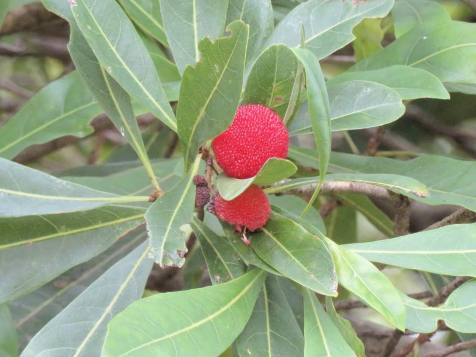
What depth would a depth sensor at the camera report for the green leaf at <317, 112>?
236 millimetres
